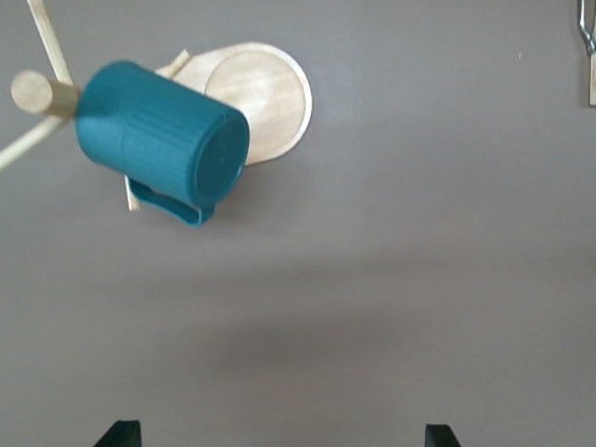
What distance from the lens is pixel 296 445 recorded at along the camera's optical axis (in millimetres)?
635

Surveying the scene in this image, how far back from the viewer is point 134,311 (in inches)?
24.11

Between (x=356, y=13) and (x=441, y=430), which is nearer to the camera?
(x=441, y=430)

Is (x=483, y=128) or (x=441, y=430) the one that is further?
(x=483, y=128)

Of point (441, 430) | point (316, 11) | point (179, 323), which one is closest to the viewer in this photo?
point (441, 430)

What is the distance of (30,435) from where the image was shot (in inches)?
24.81

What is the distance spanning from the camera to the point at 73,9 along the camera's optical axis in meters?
0.572

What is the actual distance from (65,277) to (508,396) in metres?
0.603

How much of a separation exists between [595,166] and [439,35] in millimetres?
258

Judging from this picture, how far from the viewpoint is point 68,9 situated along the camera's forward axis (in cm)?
57.2

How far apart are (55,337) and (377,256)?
1.392 feet

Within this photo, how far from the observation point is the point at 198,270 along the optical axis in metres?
0.607

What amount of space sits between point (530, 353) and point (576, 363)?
68mm

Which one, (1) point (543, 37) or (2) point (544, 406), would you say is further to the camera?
(2) point (544, 406)

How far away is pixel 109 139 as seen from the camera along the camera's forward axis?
0.336 meters

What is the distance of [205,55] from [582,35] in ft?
1.483

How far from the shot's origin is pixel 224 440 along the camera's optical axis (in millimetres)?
633

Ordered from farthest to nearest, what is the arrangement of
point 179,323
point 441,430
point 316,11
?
point 179,323
point 316,11
point 441,430

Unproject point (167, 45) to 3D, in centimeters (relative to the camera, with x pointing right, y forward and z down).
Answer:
(-15.1, 57.6, -20.8)

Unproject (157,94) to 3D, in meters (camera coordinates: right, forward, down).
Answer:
(-0.095, 0.334, -0.087)

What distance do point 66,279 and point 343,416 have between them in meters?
0.400

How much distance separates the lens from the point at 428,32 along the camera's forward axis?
57.6cm

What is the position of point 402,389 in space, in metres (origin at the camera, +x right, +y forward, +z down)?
(0.140, 0.627, 0.223)
